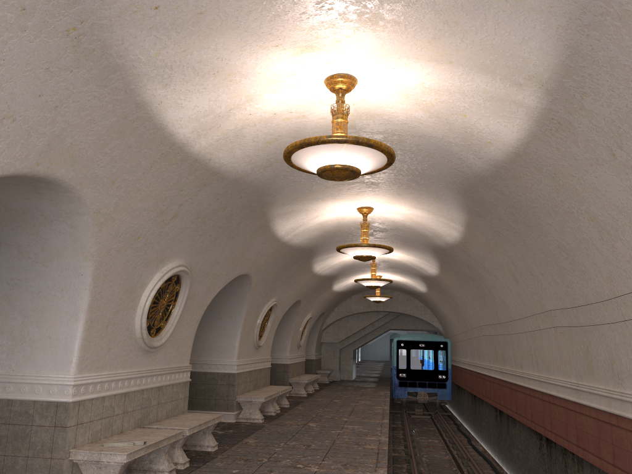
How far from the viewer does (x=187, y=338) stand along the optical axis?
8.54m

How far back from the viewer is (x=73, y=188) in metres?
4.64

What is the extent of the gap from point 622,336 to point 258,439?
6.05m

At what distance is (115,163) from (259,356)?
922cm

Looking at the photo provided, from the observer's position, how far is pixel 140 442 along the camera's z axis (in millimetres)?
5871

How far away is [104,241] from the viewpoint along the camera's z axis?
17.9 ft

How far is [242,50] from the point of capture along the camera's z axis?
437 centimetres

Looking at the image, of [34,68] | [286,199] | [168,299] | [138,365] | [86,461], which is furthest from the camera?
[286,199]

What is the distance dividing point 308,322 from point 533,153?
586 inches

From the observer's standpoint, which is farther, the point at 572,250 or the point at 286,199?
the point at 286,199

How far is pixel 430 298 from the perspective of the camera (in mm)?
19854

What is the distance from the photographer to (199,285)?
8335 mm

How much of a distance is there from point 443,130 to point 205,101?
8.14ft

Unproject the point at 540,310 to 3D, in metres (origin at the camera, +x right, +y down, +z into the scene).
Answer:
(3.36, 1.09, 8.19)

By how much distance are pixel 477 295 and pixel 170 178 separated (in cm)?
858

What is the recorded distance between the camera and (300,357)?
19300 mm

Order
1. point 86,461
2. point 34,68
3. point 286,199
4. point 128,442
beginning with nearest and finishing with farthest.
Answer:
1. point 34,68
2. point 86,461
3. point 128,442
4. point 286,199

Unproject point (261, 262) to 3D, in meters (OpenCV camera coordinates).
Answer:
(-1.04, 0.49, 10.41)

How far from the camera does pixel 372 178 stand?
7959 mm

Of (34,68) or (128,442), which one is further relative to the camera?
(128,442)

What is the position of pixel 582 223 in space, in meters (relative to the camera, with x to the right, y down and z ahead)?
(2.62, -0.13, 5.38)

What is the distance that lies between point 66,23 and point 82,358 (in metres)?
3.57

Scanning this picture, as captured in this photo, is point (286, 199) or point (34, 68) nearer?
point (34, 68)
